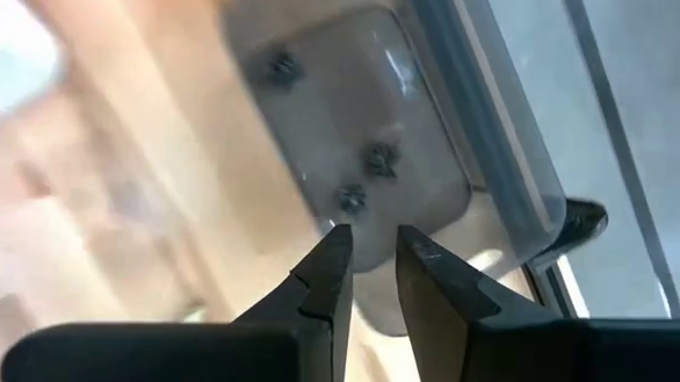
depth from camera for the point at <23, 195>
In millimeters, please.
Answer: I'd estimate 225mm.
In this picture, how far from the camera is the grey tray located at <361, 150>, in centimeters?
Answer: Somewhere near 27.2cm.
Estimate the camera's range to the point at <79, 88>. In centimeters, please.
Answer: The camera is 22.8cm from the point at <79, 88>.
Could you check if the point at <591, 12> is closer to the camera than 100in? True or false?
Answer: true
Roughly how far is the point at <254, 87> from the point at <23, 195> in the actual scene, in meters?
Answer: About 0.152m.
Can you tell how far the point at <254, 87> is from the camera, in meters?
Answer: The point at <254, 87> sits about 0.253m away.
